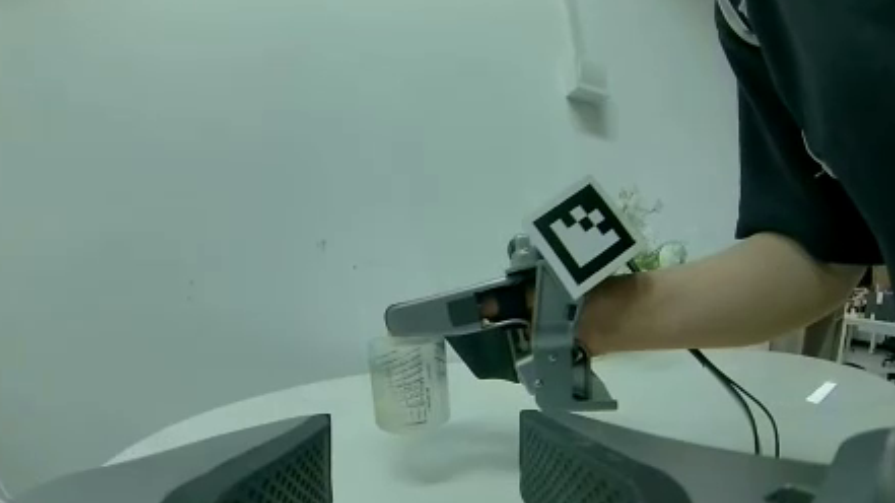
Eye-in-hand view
The bottle is roughly 0.06m across.
The bottle sits 0.23m from the camera.
